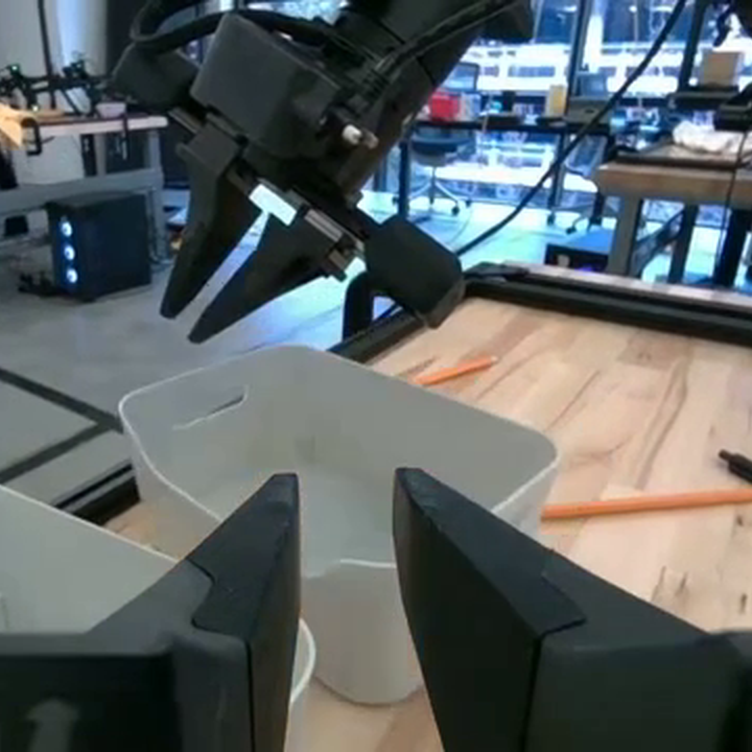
Someone wants to drag the black pen seen at 744,468 to the white bin seen at 285,410. Do they drag it right or left in the picture?
Options: left | right
left
Would a person carrying the white bin seen at 285,410 over to the orange pencil seen at 694,500 have to move it toward the right or the left side of the photo?
Options: right | left
right
